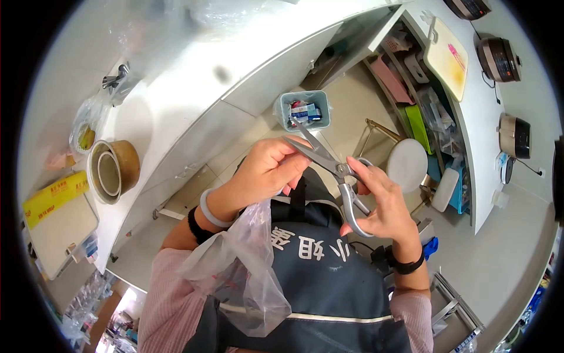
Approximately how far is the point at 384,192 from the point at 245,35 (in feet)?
1.369

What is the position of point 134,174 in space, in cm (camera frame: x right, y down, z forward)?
(-44.0, -1.8, 35.9)

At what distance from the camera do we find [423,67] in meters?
0.637

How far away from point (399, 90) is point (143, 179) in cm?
138.8

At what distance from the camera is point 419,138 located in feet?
3.528

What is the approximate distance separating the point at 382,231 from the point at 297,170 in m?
0.155

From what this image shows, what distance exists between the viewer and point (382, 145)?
1.391m

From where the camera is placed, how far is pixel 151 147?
13.87 inches

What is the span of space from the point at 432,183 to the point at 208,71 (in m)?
1.393

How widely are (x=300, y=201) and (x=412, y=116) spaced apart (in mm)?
1216

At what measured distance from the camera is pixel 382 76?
96.9 centimetres

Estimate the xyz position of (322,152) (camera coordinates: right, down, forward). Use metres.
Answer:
(0.036, -0.034, 0.208)

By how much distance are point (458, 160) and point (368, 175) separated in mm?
1058

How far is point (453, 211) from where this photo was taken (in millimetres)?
1084

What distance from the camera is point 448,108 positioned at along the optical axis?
604 mm

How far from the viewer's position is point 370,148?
138.6 cm

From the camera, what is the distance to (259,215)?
0.736ft

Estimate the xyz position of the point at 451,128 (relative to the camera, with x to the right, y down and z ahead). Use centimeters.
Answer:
(95.1, -31.2, 72.8)
